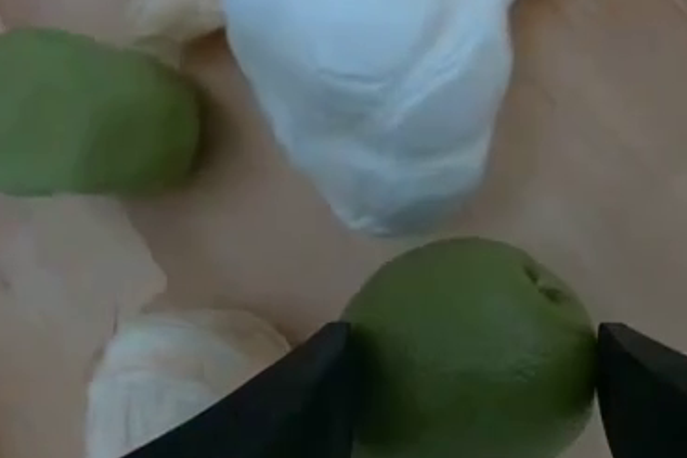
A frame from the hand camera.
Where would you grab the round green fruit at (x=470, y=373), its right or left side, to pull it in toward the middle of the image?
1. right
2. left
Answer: 2.
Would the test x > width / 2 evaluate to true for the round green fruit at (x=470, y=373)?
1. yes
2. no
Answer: 1.
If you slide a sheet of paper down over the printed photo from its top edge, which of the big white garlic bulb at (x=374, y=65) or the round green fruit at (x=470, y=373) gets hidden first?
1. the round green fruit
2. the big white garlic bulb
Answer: 2.
